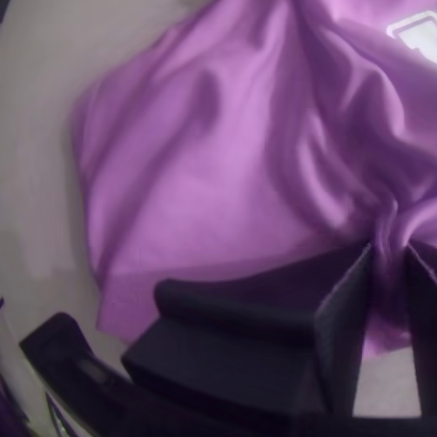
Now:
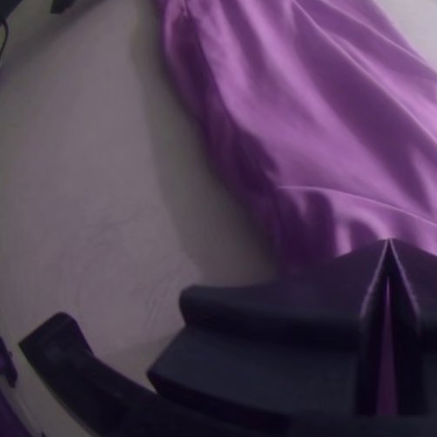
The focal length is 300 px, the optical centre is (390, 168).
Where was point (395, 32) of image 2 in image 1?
out of view
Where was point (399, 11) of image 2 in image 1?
out of view
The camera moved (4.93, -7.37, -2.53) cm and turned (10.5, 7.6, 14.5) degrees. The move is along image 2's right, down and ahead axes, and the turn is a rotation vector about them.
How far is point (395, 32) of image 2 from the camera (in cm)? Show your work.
In image 1: out of view, so can't triangulate
Depth by eye ~ 23.2 cm
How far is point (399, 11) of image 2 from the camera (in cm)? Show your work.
In image 1: out of view, so can't triangulate
Depth by eye ~ 24.6 cm
